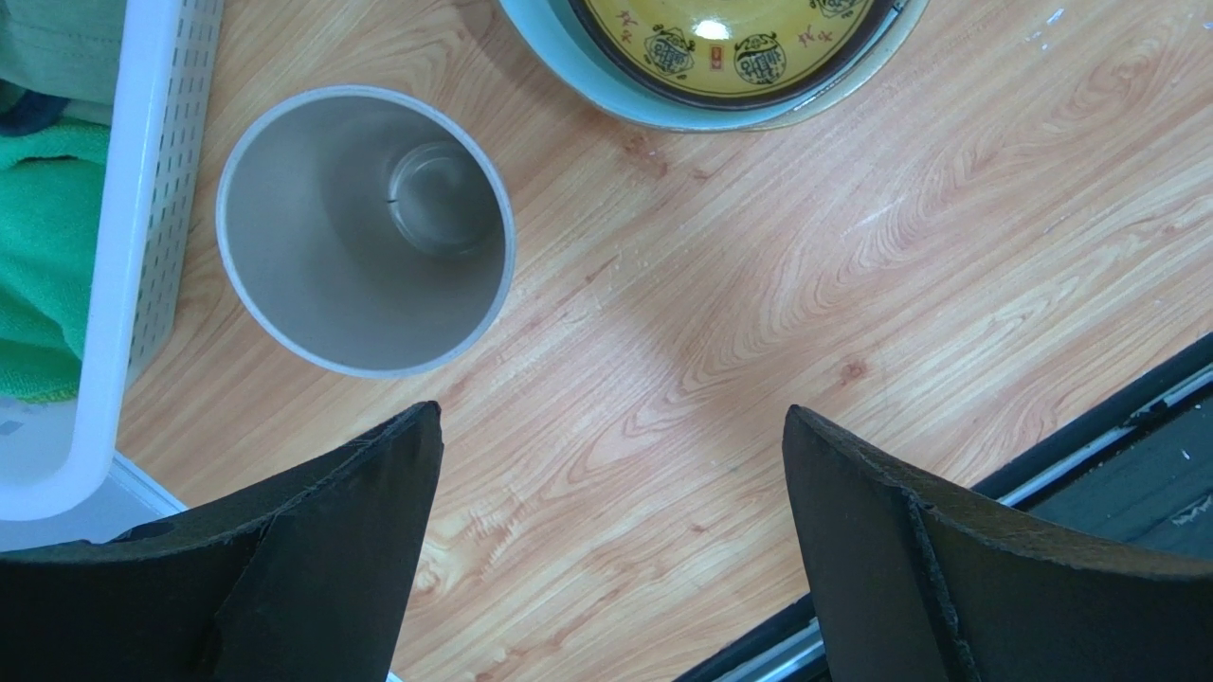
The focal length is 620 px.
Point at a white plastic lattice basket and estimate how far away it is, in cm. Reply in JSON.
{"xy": [153, 79], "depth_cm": 18.5}
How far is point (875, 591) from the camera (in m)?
0.096
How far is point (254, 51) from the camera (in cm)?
27.8
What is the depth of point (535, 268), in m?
0.318
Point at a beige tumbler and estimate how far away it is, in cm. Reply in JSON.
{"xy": [364, 219], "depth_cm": 27.8}
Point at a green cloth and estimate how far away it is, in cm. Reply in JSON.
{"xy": [52, 183], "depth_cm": 24.9}
